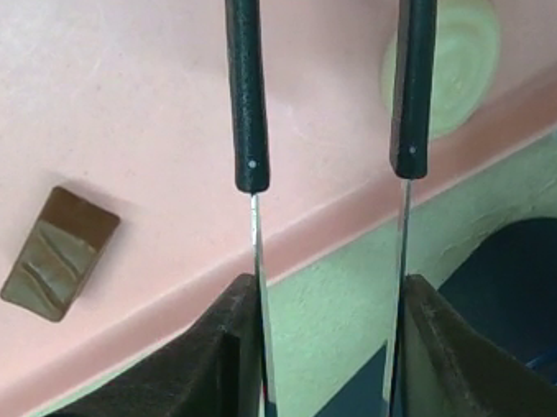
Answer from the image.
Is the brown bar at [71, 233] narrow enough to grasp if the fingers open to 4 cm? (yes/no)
yes
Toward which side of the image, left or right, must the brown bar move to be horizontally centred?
right
